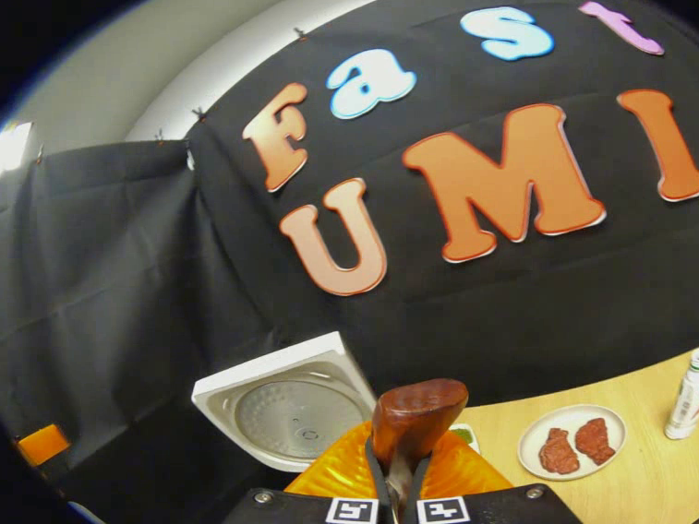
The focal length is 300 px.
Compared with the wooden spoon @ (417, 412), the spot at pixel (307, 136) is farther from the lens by 65.4 centimetres.
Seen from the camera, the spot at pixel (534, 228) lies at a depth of 49.5 centimetres.
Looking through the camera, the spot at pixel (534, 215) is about 48.8 centimetres away.
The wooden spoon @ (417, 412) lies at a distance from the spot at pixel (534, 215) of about 55.0 centimetres.
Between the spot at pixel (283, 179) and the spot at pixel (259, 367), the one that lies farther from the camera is the spot at pixel (283, 179).
